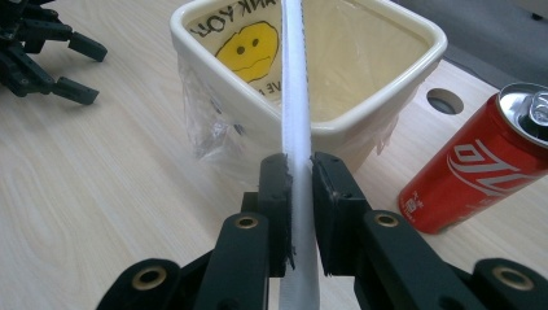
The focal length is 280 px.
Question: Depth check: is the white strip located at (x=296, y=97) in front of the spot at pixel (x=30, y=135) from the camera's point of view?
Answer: Yes.

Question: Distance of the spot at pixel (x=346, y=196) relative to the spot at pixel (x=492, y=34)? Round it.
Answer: 214 centimetres.

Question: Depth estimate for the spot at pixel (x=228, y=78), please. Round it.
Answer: 17 centimetres.

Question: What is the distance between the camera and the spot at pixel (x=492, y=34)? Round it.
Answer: 165 centimetres.

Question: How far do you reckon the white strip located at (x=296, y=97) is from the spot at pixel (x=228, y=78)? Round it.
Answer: 6 centimetres.

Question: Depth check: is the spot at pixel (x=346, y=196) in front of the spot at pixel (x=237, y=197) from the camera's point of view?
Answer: Yes.

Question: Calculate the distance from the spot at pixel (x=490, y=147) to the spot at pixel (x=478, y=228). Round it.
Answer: 15 centimetres.

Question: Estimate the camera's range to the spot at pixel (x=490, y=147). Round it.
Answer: 18 centimetres.

